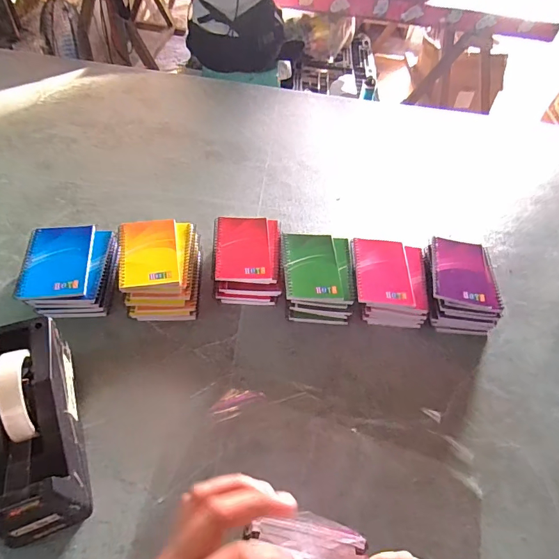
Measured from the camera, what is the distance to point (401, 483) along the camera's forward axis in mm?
469

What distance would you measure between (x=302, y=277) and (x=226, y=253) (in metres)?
0.120

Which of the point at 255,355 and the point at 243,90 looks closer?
the point at 255,355

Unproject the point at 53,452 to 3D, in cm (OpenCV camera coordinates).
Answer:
(-21.8, 16.7, 39.1)

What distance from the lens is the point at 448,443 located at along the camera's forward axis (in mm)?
494

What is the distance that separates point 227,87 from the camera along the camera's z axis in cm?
111.3

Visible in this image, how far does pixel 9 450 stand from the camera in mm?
384

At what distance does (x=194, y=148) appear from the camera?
0.902 m

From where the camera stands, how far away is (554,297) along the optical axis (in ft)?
2.212

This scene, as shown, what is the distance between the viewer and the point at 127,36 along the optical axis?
2117mm

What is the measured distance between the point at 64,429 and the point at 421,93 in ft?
9.188

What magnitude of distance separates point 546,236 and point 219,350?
667 millimetres

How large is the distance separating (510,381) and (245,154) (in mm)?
664

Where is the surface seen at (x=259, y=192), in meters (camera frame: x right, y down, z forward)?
(-0.040, -0.171, 0.800)

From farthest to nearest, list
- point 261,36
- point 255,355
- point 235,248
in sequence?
point 261,36 → point 235,248 → point 255,355

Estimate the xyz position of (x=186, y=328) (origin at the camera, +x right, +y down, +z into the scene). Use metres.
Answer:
(-0.133, 0.070, 0.577)

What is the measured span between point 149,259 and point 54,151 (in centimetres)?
43.2

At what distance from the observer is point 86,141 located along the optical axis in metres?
0.869

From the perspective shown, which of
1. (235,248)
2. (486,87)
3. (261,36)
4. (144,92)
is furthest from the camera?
(486,87)

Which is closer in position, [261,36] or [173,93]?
[173,93]

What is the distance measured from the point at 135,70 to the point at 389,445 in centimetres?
113.8

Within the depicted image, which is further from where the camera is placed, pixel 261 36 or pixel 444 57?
pixel 444 57

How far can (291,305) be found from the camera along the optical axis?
593 mm
